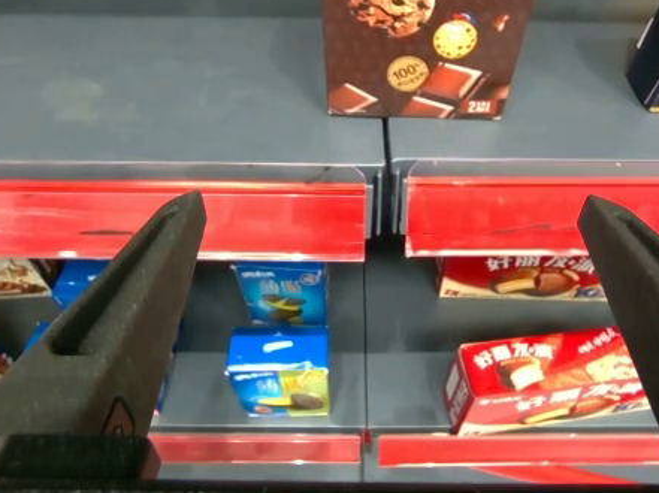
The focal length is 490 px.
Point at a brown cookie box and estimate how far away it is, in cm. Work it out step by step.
Position in the image: (450, 84)
Edges: (325, 36), (522, 36)
Size in pixels = 522 - 325 = 197 px
Physical size: about 8.3 cm
Depth = focal length * physical size / size in pixels = 490 * 8.3 / 197 = 20.6 cm
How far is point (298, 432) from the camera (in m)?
0.52
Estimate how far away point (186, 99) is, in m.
0.26
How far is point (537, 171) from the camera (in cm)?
22.1
